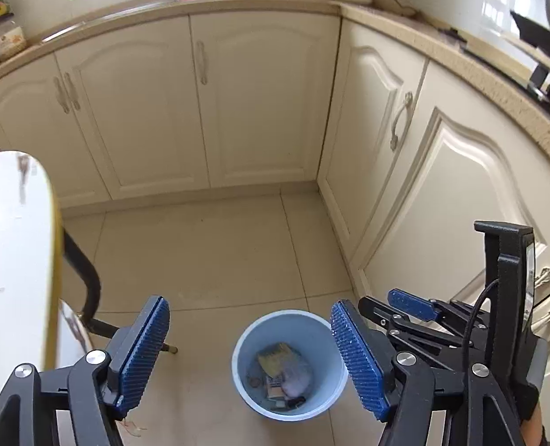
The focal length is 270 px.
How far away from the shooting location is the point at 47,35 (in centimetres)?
71.6

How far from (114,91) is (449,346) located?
2.944 ft

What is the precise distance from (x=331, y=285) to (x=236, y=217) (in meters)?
0.43

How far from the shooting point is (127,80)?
64.1 centimetres

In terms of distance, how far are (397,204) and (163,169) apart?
29.87 inches

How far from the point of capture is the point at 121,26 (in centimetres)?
51.2

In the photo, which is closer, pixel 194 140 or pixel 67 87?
pixel 67 87

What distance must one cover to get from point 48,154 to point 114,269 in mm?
492

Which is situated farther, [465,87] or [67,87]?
[67,87]

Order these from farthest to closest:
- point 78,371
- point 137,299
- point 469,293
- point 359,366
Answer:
point 137,299 > point 469,293 > point 359,366 > point 78,371

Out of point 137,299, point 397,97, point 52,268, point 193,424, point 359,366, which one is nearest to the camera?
point 359,366

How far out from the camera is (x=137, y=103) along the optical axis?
704 millimetres

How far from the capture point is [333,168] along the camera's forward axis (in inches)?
36.55

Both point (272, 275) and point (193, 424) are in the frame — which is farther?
point (272, 275)

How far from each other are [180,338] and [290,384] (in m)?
0.34

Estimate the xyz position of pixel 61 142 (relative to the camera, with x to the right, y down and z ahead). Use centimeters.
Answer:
(-70.8, -28.0, 70.9)

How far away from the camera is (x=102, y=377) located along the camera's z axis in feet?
0.19

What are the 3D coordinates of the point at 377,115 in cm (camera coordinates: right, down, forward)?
(23.9, -24.5, 57.7)

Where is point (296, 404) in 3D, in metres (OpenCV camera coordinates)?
(0.066, 0.467, 0.611)

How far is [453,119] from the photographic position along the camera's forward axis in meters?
0.34

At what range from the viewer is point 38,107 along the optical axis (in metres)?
0.59

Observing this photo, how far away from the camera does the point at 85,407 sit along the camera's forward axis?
0.04 metres

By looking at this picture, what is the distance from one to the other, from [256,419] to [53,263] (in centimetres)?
69.3
